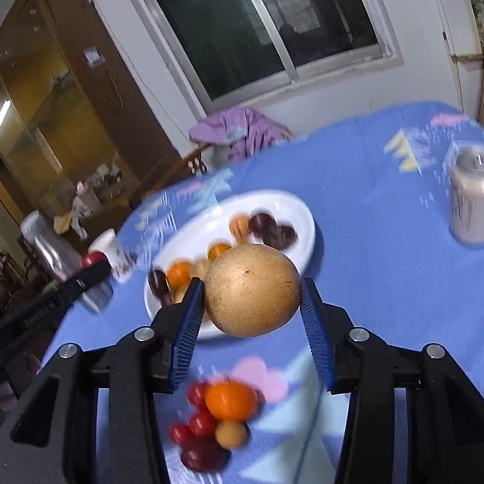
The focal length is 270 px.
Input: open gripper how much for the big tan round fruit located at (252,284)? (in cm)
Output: About 4.1 cm across.
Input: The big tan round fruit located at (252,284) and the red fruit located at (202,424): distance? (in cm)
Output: The distance is about 17.7 cm.
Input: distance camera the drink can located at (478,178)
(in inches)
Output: The drink can located at (478,178) sits about 7.0 in away.
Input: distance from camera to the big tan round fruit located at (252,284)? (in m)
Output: Looks like 0.106 m.
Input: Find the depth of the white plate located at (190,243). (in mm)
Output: 436 mm from the camera.
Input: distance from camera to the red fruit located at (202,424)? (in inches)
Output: I'd say 7.0 in.
